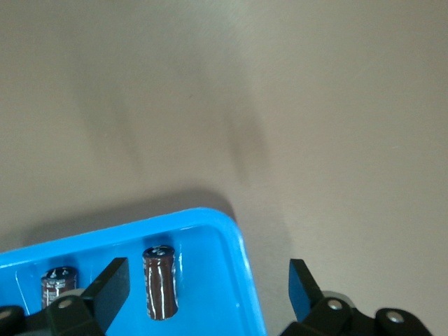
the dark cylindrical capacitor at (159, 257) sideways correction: left: 4.8 cm
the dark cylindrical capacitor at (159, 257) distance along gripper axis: 6.8 cm
